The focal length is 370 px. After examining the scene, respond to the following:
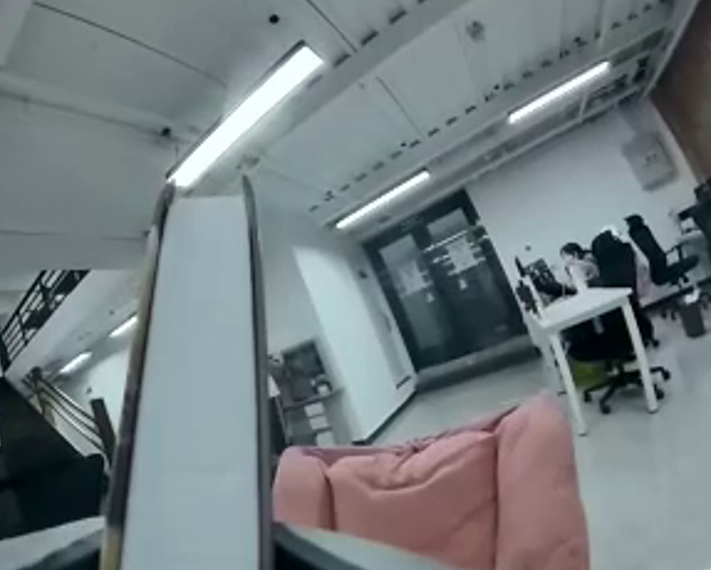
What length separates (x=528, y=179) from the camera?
5.349 meters

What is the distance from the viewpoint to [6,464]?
927 millimetres

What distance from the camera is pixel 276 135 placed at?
297.4 centimetres

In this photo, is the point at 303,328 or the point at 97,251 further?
the point at 303,328

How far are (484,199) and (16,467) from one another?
19.284ft

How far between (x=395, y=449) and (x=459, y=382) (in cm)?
507.5

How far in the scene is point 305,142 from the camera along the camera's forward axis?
3571 mm

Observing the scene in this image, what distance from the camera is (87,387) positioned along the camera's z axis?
4.214 meters

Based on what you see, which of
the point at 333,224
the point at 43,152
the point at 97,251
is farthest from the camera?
the point at 333,224

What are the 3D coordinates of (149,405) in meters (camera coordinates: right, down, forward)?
(-0.048, 0.029, 0.078)

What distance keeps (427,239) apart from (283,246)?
237.6 centimetres

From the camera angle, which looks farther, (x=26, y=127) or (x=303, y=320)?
(x=303, y=320)

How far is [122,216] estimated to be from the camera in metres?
3.067

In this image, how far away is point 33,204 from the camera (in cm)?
219.3

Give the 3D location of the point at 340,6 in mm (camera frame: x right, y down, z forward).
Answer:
(35, -1788, 2278)

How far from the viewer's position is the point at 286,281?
433.0 centimetres

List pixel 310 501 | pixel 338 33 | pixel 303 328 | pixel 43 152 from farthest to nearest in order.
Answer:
pixel 303 328 → pixel 338 33 → pixel 43 152 → pixel 310 501

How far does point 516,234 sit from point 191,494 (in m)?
5.821

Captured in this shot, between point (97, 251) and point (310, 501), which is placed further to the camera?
point (97, 251)

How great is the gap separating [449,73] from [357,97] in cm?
96.9

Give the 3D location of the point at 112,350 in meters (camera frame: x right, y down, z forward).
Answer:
(-3.123, 0.821, 4.144)

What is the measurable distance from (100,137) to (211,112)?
832mm

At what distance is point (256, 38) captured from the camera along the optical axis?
217.4cm
